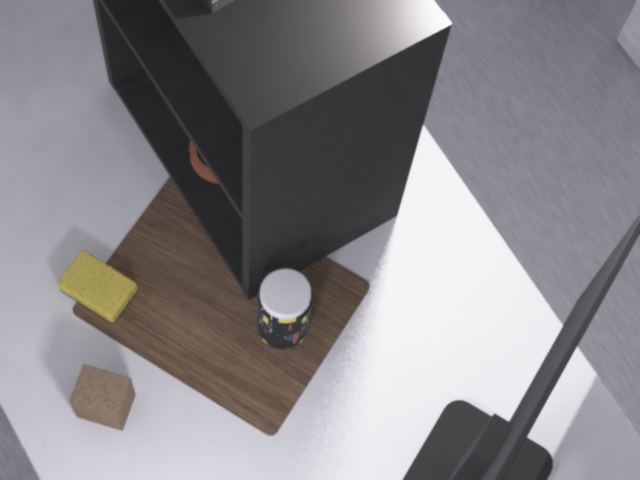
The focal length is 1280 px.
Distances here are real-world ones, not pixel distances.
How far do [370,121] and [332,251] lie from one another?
0.387 meters

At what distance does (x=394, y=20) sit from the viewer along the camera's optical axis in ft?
4.606

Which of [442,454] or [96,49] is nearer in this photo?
[442,454]

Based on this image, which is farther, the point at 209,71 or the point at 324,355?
the point at 324,355

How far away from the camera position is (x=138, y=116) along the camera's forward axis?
1.919 meters

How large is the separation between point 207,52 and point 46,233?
0.590m

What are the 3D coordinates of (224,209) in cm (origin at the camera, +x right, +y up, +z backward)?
(-14.0, 4.5, -186.9)

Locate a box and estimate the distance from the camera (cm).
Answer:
(102, 397), 168.5 cm

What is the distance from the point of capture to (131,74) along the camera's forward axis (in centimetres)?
194.3

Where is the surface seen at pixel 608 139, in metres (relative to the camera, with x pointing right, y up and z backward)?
(0.677, 0.236, -3.000)

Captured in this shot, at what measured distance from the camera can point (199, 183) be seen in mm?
1883

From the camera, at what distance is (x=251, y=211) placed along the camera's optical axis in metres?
1.543

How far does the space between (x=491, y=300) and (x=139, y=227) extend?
1.720 feet

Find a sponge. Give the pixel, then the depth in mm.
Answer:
(97, 286), 1797 mm

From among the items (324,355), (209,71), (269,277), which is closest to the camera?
(209,71)

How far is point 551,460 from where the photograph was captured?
5.789ft

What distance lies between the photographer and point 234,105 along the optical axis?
135.3 cm

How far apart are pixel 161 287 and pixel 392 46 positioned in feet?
1.996

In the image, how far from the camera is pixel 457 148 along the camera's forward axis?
2.969 m
